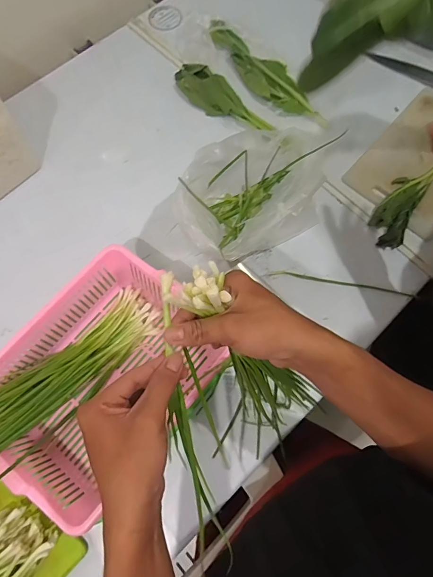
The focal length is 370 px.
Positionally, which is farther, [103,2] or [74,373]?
[103,2]

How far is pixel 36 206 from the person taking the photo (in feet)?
2.252

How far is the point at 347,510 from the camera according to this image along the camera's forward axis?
1.149 feet

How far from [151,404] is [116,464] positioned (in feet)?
0.163

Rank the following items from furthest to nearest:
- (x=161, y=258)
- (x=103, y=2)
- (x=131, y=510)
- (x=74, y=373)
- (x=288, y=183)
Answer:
(x=103, y=2) > (x=161, y=258) > (x=288, y=183) > (x=74, y=373) > (x=131, y=510)

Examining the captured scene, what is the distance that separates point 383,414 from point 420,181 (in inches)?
20.81

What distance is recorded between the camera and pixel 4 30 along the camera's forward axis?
75.9cm

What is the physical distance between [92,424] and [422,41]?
3.227 ft

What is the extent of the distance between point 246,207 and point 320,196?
0.490 ft

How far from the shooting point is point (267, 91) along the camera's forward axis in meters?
0.748

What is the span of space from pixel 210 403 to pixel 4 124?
556mm

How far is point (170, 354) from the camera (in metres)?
0.332

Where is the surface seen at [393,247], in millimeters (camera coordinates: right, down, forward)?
(314, -73, 652)

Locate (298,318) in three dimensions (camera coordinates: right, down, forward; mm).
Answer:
(70, 26, 315)

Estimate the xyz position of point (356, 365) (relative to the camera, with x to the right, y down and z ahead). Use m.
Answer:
(0.122, 0.067, 0.320)

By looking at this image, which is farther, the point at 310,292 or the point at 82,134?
the point at 82,134

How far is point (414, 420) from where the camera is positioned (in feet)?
1.063

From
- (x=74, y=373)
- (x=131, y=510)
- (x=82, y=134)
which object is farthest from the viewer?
(x=82, y=134)

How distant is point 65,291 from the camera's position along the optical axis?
0.537m

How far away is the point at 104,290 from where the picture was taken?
59.6cm

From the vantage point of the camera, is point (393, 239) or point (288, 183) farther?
point (393, 239)

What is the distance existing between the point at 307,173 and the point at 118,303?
360 millimetres

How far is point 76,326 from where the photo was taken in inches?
23.05
